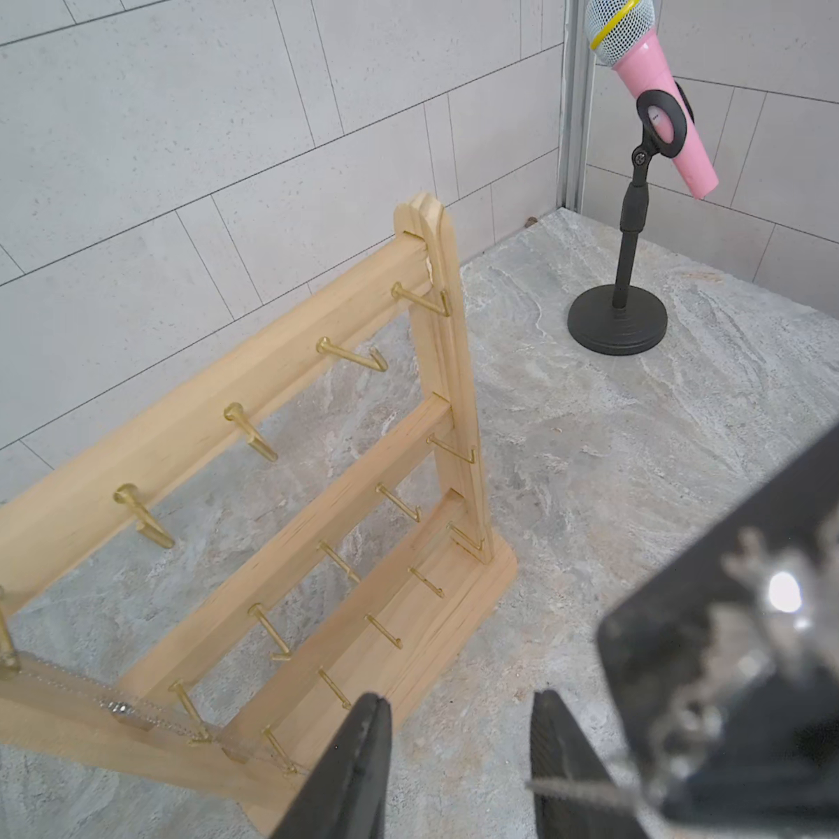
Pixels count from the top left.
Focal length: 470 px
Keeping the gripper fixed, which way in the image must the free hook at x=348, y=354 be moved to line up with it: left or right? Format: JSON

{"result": "right"}

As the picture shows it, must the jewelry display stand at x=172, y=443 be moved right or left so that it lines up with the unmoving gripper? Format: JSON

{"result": "right"}

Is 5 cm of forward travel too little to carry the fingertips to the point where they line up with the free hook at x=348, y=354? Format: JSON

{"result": true}

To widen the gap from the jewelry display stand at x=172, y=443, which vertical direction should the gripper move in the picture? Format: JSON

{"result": "down"}

